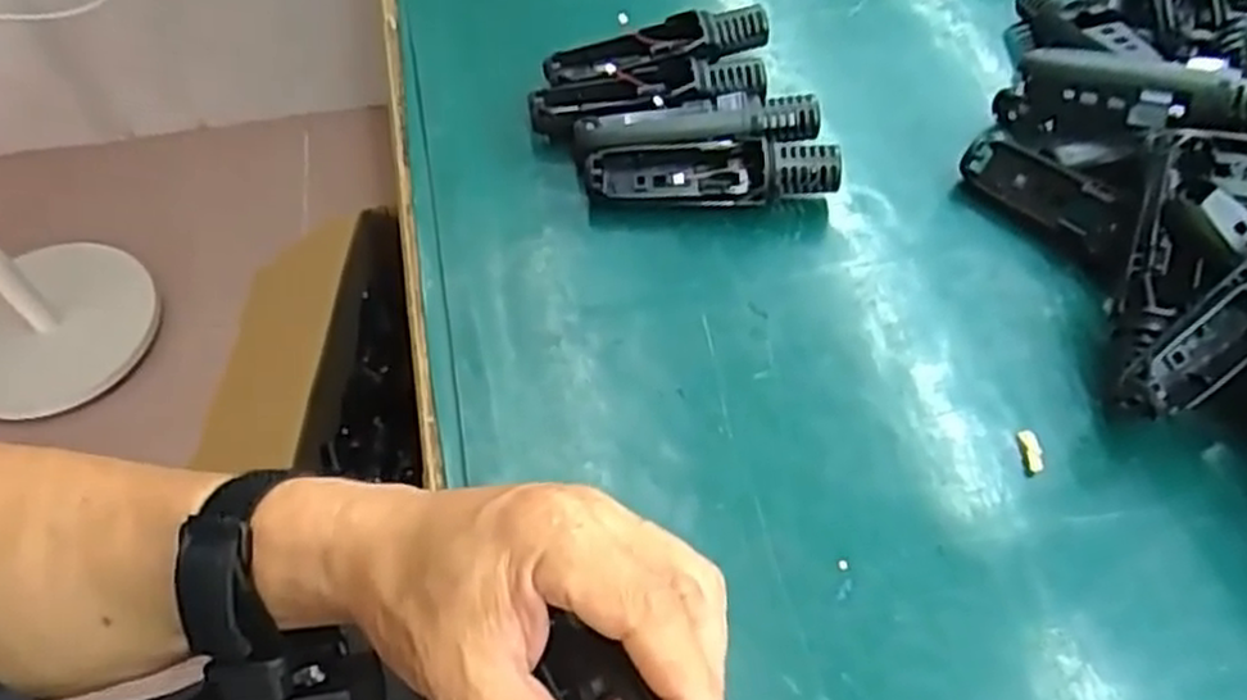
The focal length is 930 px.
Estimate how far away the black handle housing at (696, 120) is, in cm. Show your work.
Edge pixels: (574, 129), (820, 114)
True size ≈ 12.5 cm
Size in the image = √((820 - 574)² + (129 - 114)²) = 246 px
Depth = focal length · true size / size in the image = 930 · 12.5 / 246 = 47.3 cm
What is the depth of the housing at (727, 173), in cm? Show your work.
Edge pixels: (581, 181), (842, 168)
True size ≈ 12.8 cm
Size in the image = √((842 - 581)² + (181 - 168)²) = 261 px
Depth = focal length · true size / size in the image = 930 · 12.8 / 261 = 45.6 cm
